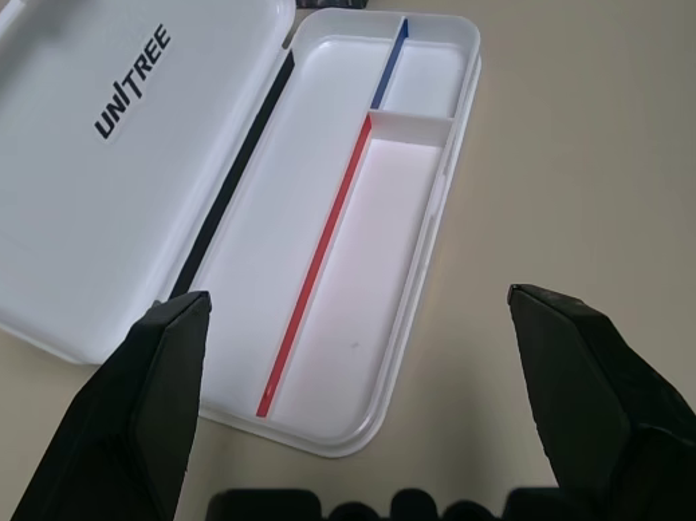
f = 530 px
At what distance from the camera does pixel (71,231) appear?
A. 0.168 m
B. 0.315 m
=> A
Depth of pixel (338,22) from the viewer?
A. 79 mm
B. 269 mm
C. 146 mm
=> B
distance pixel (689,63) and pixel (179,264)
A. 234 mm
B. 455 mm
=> A
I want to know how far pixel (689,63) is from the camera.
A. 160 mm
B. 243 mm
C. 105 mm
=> B
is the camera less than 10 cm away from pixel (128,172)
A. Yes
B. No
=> B
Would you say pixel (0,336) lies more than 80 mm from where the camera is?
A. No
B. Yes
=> B
